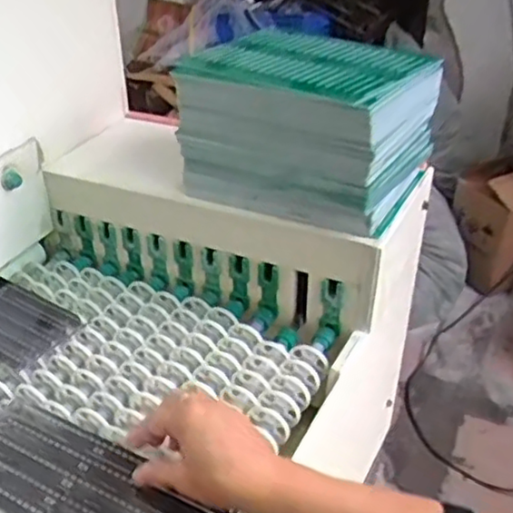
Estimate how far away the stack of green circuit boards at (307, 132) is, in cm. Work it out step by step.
Edges: (176, 132), (430, 132)
Physical size ~ 26.1 cm
Size in the image = 430 - 176 = 254 px
Focal length ~ 670 px
Distance from the camera = focal length * physical size / size in the image = 670 * 26.1 / 254 = 68.8 cm
